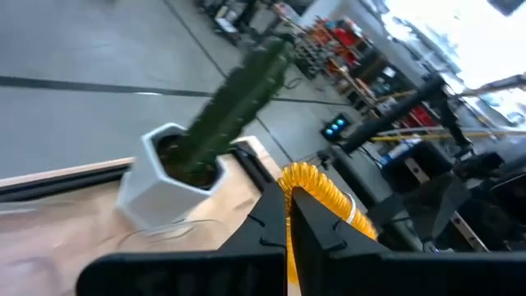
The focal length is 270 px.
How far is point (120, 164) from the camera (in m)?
0.461
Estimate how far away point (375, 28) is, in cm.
461.1
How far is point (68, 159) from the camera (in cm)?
134.2
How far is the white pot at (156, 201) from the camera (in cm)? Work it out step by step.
Real span ≈ 11.4 cm
Opposite edges: (137, 152), (192, 208)
Span in pixels = √((192 − 137)² + (208 − 152)²) = 78 px
Distance = focal length × real span / span in pixels = 270 × 11.4 / 78 = 39.5 cm
